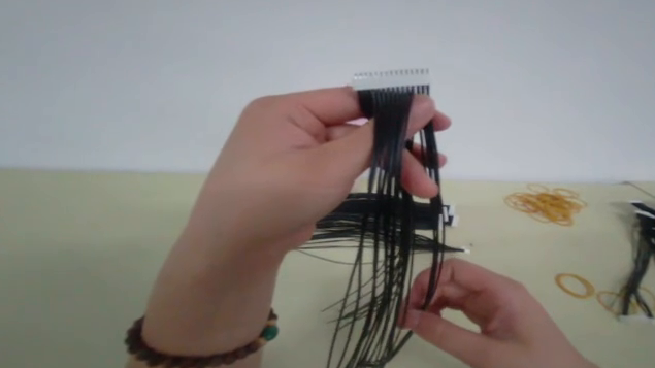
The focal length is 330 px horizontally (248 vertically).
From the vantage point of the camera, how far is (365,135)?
4.93 inches

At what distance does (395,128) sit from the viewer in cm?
12.4

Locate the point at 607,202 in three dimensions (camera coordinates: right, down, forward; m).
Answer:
(0.534, 0.046, 0.537)

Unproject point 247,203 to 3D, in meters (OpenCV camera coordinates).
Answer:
(-0.027, 0.009, 0.123)

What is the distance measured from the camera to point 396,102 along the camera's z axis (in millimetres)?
127

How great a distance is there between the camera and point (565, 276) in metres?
0.369

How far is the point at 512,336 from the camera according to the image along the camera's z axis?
158mm

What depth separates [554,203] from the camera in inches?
21.21

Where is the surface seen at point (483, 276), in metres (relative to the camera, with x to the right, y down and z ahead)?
(0.093, 0.074, 0.180)

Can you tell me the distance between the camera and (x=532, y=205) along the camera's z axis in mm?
533

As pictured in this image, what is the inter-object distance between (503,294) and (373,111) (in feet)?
0.500

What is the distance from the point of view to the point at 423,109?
0.420 feet

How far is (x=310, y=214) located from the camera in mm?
124
